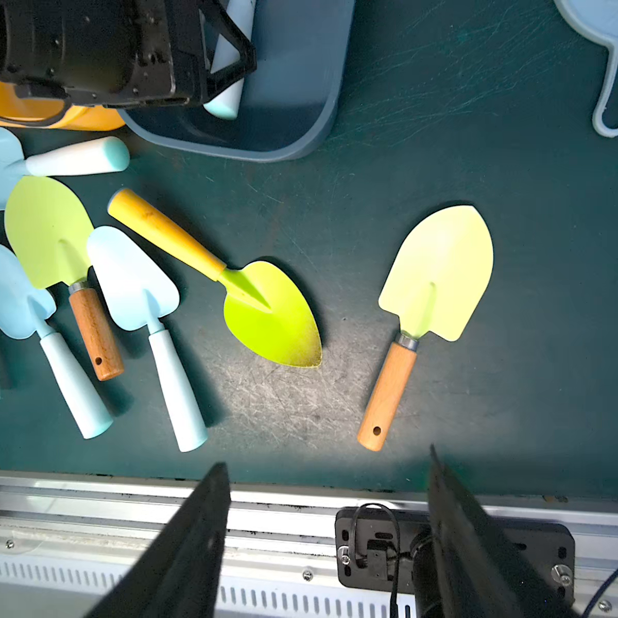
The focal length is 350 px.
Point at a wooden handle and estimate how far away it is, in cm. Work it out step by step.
Position in the image: (399, 363)
Edges: (366, 447), (405, 347)
Size in the image = sqrt((405 - 366)^2 + (447 - 347)^2) = 107 px
True size ≈ 8.2 cm
Distance = focal length * true size / size in the image = 350 * 8.2 / 107 = 26.8 cm
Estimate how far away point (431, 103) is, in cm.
26.4
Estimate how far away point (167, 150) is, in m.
0.303
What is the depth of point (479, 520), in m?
0.078
